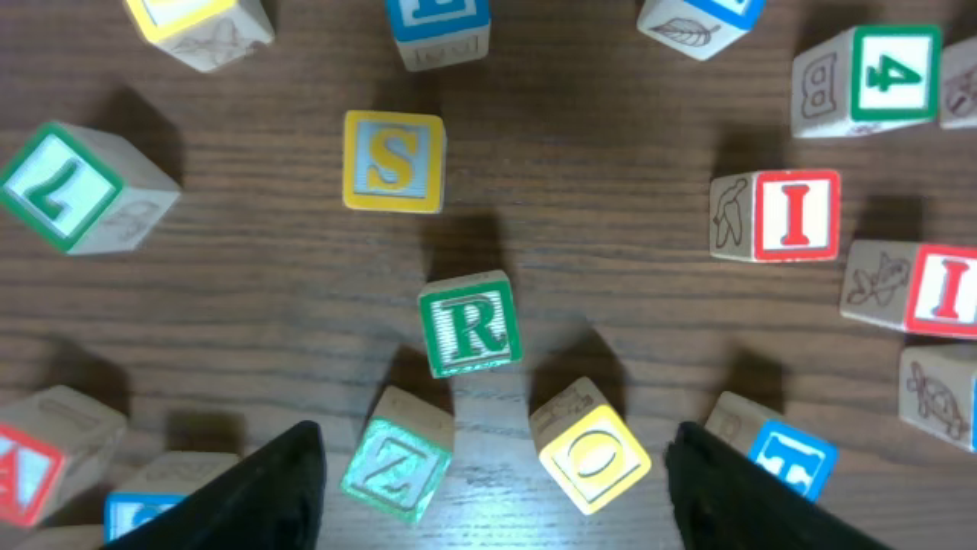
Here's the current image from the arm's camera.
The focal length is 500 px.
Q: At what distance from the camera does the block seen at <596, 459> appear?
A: 16.7 centimeters
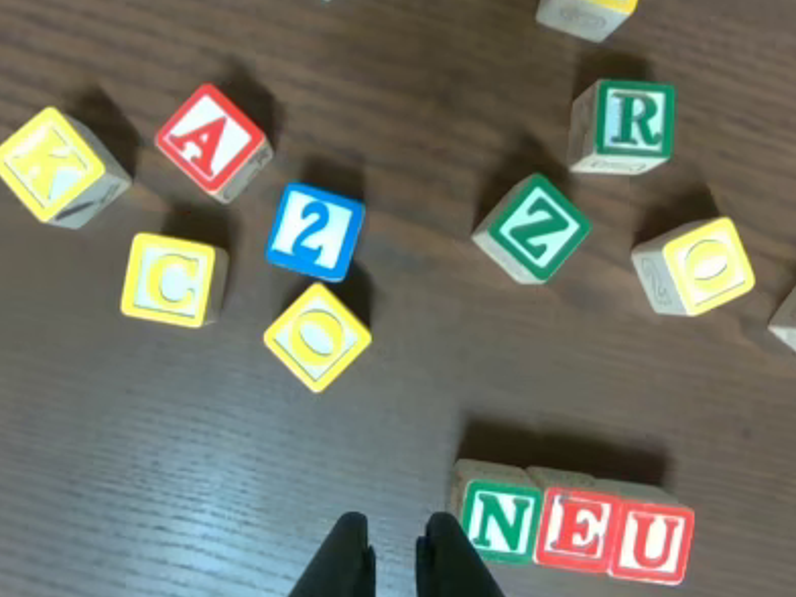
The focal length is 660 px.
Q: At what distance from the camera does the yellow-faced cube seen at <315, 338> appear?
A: 24.0 centimeters
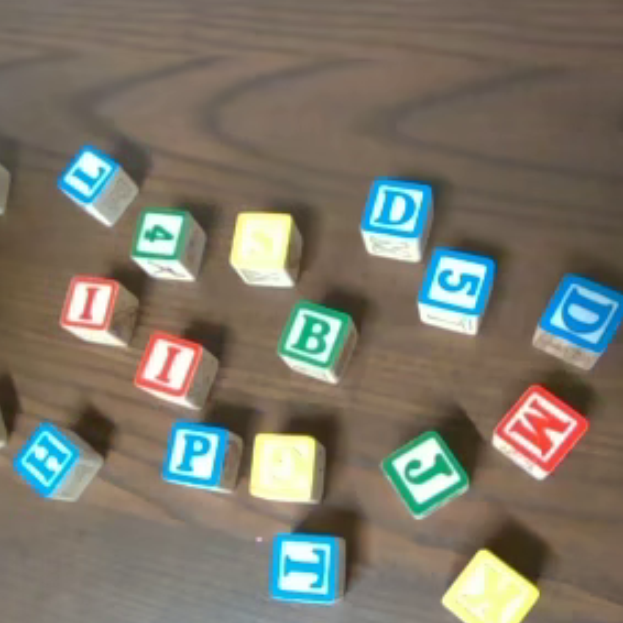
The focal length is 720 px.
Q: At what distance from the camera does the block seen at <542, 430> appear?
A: 31.5 centimeters
